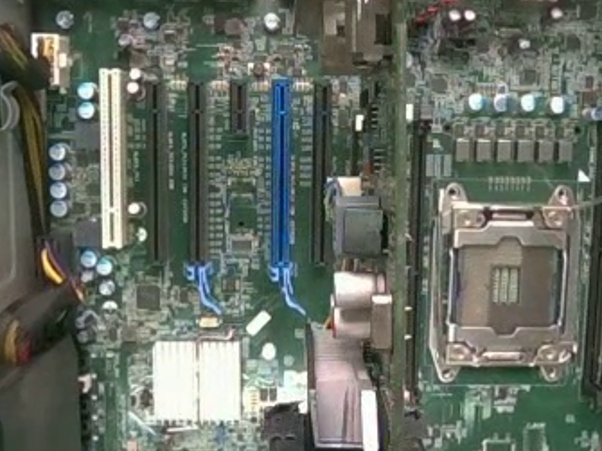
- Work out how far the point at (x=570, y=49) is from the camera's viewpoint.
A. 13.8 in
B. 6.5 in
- A.
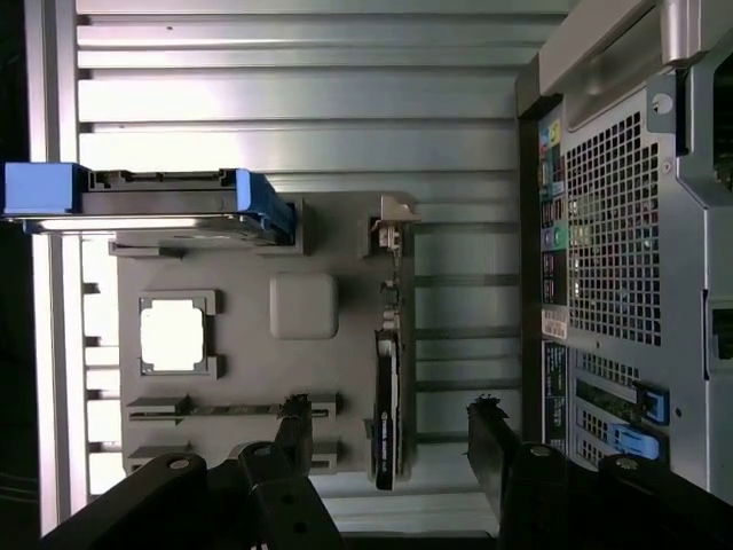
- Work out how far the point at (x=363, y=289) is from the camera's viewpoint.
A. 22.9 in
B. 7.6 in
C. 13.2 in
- C.
